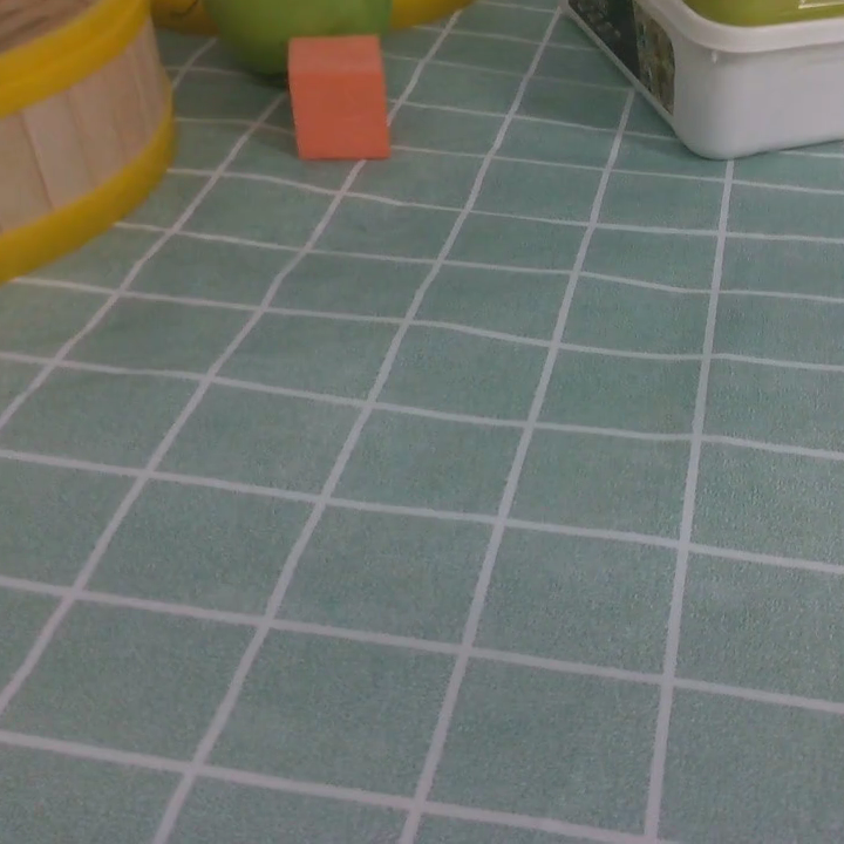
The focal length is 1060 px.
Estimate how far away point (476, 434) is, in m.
0.31
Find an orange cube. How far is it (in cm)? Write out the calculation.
Position in the image: (338, 80)
Opposite edges: (291, 100), (385, 96)
Apparent size = √((385 - 291)² + (100 - 96)²) = 94 px
True size ≈ 3.5 cm
Distance from the camera = focal length × true size / apparent size = 1060 × 3.5 / 94 = 39.5 cm
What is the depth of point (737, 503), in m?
0.29
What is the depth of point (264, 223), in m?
0.39
